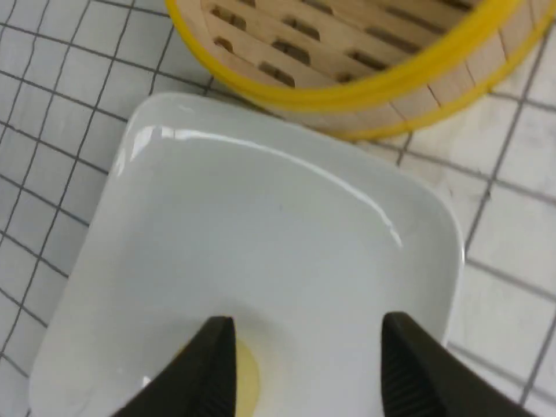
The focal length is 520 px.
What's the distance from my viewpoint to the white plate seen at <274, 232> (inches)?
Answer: 12.3
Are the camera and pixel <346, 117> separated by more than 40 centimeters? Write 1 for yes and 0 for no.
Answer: 0
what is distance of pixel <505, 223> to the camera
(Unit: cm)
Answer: 26.2
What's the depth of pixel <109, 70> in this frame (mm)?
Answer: 418
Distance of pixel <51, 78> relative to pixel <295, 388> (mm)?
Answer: 331
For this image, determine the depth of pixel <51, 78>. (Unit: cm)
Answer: 45.0
